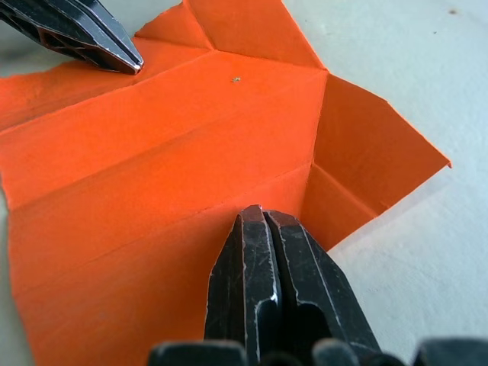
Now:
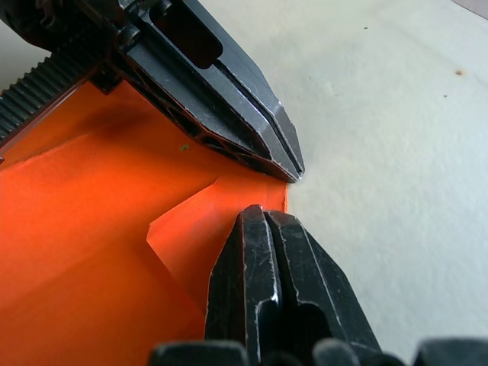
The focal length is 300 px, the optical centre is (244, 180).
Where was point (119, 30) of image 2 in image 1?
out of view
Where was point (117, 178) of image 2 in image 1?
[122, 97]
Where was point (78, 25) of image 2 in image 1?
out of view
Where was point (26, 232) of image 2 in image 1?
[50, 131]
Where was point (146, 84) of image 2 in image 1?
moved
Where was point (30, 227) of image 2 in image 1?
[54, 129]
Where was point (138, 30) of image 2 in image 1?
out of view
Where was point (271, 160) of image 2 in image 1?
moved
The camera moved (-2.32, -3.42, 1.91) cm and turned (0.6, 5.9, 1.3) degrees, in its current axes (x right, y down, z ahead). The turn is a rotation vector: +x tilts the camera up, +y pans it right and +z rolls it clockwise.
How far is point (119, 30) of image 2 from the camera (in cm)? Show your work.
Same point in image 1: out of view, so can't triangulate
Estimated depth ≈ 8.2 cm
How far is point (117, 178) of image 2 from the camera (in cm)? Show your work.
Same point in image 1: (122, 97)
Lens distortion: small
Without the rotation = (122, 97) rotated by (-0.6, -5.9, -1.3) degrees = (83, 100)
Disparity in y = 100 - 178 = -78 px
Pixels from centre = 100 - 180 = -80 px
Depth = (focal length × move down - pixels from centre × move ahead) / disparity = (300 × (-3.42) - (-80) × 1.91) / (-78) = (-1026 - (-152.8)) / (-78) = -873.2 / (-78) = 11.2 cm
